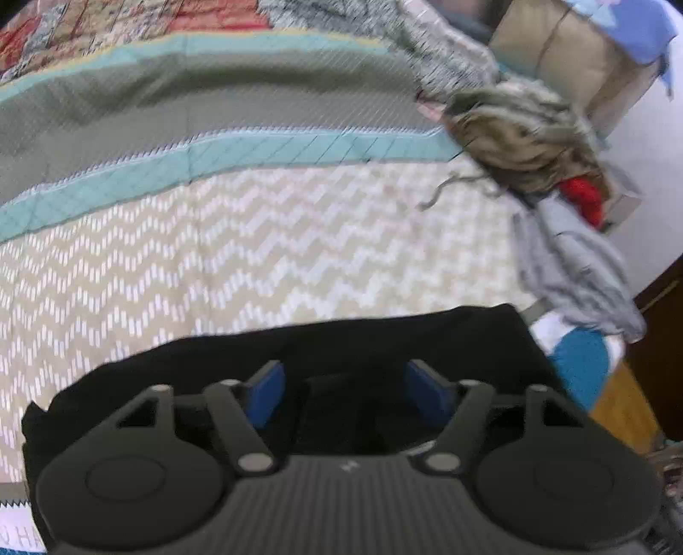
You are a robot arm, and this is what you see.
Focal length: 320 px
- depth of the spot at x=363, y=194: 36 cm
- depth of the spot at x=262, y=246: 28 cm
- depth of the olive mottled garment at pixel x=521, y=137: 39 cm
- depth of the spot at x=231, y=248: 27 cm
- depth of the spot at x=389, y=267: 30 cm
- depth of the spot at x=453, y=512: 5 cm
